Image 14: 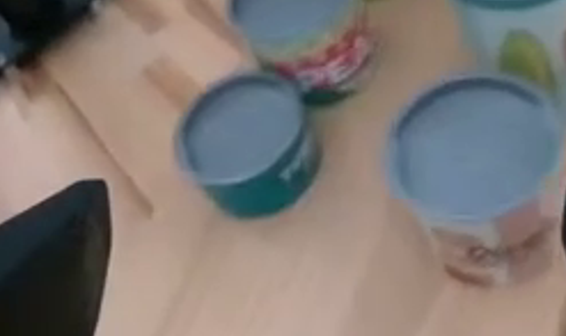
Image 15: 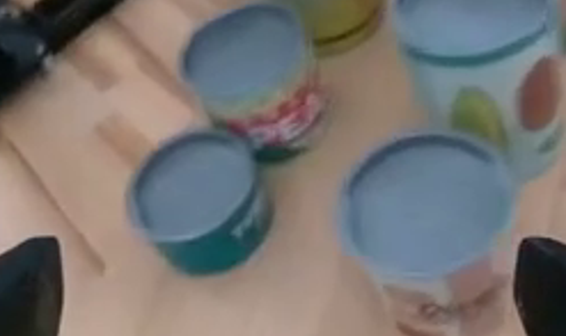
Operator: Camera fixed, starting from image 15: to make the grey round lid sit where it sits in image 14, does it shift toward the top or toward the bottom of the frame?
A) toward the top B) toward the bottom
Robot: A
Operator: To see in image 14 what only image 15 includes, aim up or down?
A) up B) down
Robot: A
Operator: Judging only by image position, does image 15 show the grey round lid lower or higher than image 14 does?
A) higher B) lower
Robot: B
